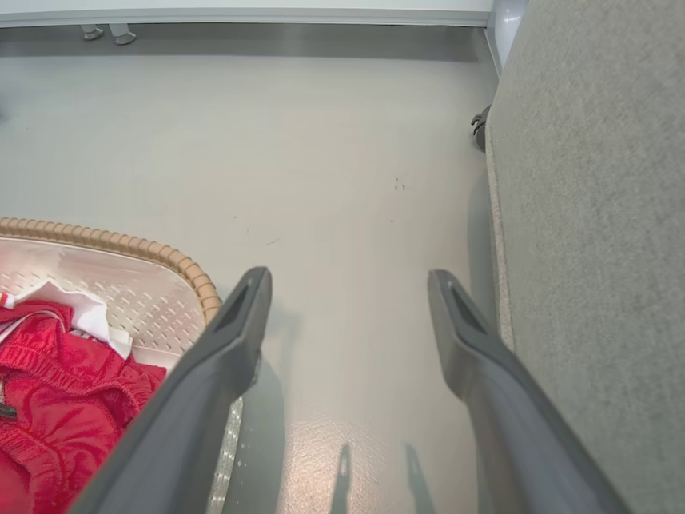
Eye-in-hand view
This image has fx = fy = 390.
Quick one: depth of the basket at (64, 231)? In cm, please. around 23.4 centimeters
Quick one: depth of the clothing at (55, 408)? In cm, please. around 25.2 centimeters
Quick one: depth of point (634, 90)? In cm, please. around 13.7 centimeters
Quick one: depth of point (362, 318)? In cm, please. around 36.2 centimeters
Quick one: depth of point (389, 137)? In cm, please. around 48.9 centimeters
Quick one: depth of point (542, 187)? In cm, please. around 19.9 centimeters
